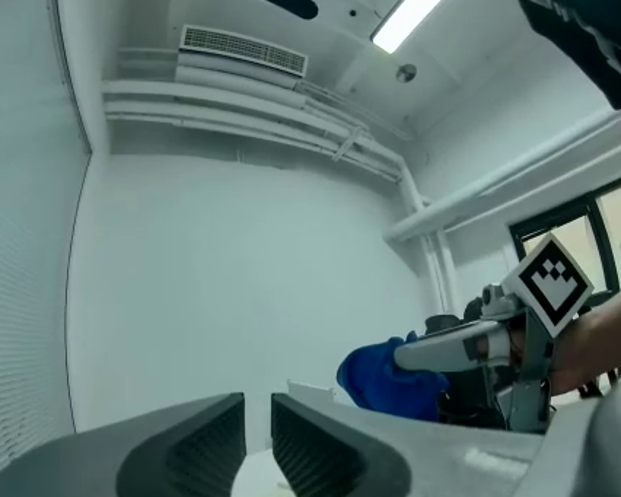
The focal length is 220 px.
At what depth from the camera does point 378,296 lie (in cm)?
210.8

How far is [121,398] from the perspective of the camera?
654 mm

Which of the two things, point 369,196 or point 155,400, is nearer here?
point 155,400

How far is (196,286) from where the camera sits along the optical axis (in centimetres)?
120.7

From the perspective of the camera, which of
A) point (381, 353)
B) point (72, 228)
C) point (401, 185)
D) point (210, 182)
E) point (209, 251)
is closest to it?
point (381, 353)

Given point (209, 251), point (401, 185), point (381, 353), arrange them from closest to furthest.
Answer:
point (381, 353) → point (209, 251) → point (401, 185)

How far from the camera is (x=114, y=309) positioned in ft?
2.738

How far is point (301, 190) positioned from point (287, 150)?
53.4 centimetres

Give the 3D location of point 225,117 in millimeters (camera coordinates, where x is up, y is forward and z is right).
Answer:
(1044, 1518, -603)

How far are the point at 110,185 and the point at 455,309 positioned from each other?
310.9 cm

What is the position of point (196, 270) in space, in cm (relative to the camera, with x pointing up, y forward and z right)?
(-12.7, 125.2, -71.9)

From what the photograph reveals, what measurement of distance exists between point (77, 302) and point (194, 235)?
836 millimetres

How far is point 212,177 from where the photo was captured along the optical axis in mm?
1647

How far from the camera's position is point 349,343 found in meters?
1.703

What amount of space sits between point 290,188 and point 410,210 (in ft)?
4.593

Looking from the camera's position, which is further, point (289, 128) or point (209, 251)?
point (289, 128)

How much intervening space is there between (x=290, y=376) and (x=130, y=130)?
2415mm

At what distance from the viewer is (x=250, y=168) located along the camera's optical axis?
1912 mm

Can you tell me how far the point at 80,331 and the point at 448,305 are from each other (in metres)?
2.896

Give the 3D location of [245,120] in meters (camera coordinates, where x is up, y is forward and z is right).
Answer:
(1.040, 1.605, -0.465)

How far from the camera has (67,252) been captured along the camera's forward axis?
674mm

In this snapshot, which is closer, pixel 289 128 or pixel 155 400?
pixel 155 400

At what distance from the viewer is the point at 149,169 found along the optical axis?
1.369 meters
